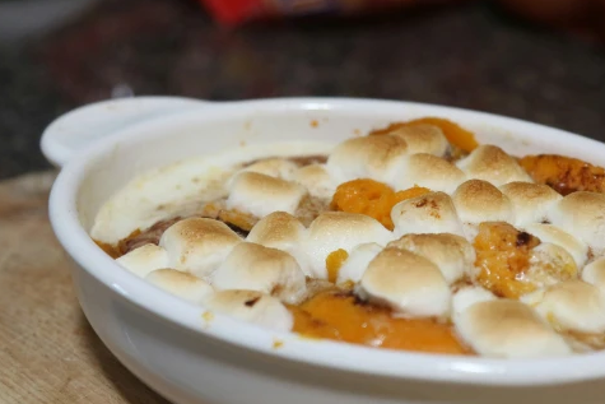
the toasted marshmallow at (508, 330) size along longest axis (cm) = 3
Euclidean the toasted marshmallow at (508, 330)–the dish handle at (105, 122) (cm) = 16
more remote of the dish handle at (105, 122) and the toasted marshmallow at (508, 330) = dish handle
